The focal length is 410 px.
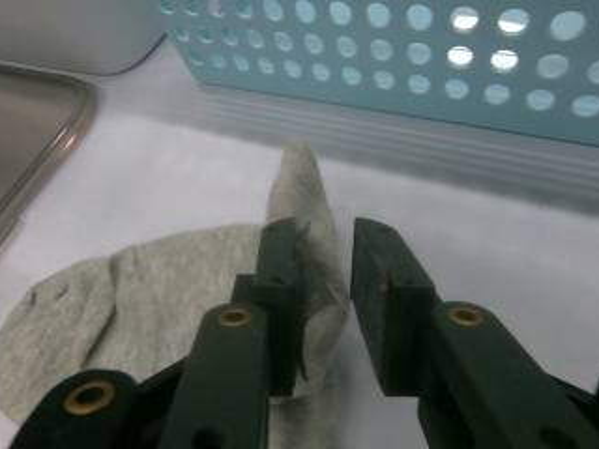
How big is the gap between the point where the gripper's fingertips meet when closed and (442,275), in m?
0.061

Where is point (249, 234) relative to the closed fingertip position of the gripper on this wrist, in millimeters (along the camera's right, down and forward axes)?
(-27, -2, 61)

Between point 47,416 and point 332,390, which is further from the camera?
point 332,390

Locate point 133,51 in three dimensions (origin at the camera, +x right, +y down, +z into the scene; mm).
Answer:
(-106, -111, 256)

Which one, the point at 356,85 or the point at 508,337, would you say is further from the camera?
the point at 356,85

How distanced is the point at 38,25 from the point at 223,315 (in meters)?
0.258

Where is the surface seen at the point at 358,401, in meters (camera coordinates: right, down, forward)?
(0.019, 0.057, 0.130)

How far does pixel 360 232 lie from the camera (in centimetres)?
9.9

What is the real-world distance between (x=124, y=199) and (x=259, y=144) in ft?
0.247

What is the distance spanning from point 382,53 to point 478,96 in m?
0.041

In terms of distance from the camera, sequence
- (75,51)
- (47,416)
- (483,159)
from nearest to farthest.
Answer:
(47,416), (483,159), (75,51)

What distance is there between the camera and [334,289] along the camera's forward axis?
117 millimetres

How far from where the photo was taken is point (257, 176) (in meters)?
0.194

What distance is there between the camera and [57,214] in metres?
0.214

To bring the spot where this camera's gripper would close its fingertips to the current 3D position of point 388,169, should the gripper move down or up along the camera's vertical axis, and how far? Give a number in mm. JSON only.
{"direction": "up", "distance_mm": 31}

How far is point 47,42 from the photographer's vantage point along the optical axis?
25.2 centimetres

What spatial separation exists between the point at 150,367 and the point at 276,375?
0.304 feet

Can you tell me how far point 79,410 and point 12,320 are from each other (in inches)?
6.26

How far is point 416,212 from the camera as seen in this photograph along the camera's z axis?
0.166 m

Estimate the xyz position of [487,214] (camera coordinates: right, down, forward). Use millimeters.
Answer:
(72, -4, 158)

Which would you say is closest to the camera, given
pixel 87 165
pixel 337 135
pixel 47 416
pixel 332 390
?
pixel 47 416

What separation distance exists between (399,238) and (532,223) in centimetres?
8.6

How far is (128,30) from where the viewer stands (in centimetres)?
24.6

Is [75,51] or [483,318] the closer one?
[483,318]

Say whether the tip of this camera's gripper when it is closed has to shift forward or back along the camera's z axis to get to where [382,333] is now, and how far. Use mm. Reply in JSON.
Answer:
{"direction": "back", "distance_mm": 36}

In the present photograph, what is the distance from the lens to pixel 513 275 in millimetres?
145

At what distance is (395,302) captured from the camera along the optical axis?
75mm
